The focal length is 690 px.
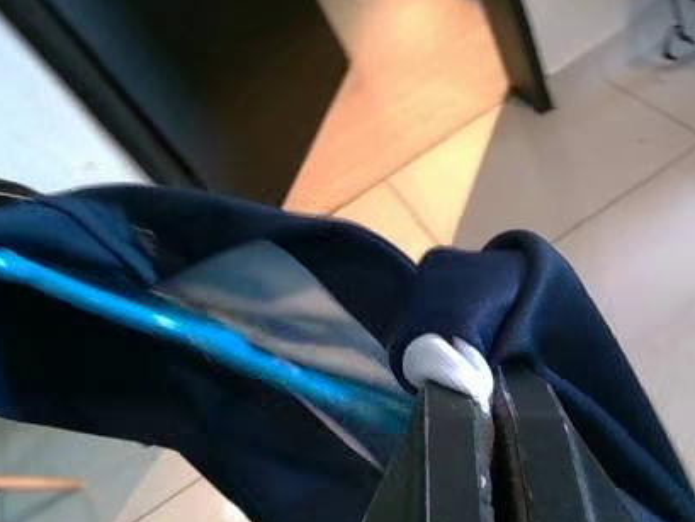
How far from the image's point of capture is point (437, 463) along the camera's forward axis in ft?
0.24

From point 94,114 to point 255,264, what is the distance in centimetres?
104.0

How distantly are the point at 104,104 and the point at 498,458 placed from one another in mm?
1154

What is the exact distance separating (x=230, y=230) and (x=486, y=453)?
127 mm

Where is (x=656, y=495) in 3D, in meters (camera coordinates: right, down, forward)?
(0.057, 0.043, 0.119)

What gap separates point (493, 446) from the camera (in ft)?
0.27

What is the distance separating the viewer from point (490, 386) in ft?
0.29

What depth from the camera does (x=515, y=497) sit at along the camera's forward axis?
7.2cm

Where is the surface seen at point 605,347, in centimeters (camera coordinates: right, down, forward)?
(5.4, 1.8, 13.8)

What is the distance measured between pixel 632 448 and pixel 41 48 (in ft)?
3.61

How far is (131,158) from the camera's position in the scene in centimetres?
118.9

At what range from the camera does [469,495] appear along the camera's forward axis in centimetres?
7.1

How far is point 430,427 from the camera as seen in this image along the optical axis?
0.263 ft

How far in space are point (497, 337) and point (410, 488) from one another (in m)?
0.04

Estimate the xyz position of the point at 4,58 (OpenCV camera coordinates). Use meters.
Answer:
(-0.478, -0.283, 1.042)

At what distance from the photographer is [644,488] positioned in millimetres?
120

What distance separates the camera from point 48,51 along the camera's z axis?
1.06 meters
